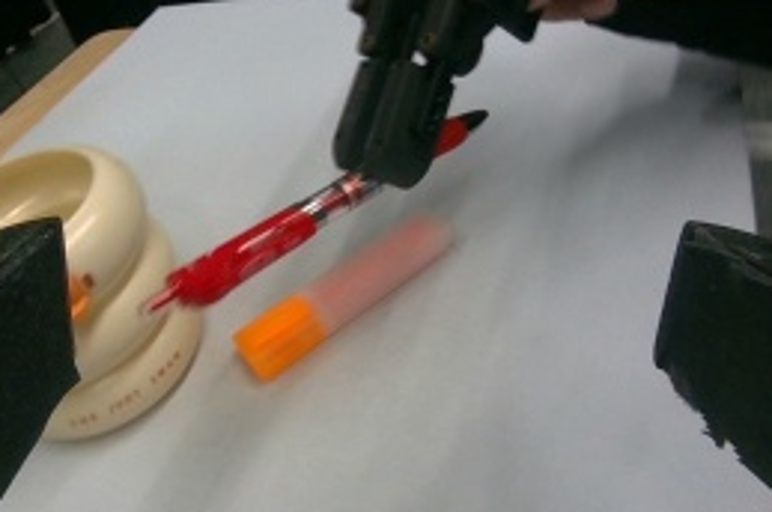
> The orange-capped marker width?
A) 1.3 cm
B) 2.3 cm
C) 0.7 cm
D) 0.4 cm
B
> length the orange-capped marker please
A) 11.5 cm
B) 7.0 cm
A
> Depth of the orange-capped marker from the viewer?
A) 29.3 cm
B) 19.4 cm
C) 67.1 cm
D) 44.4 cm
A
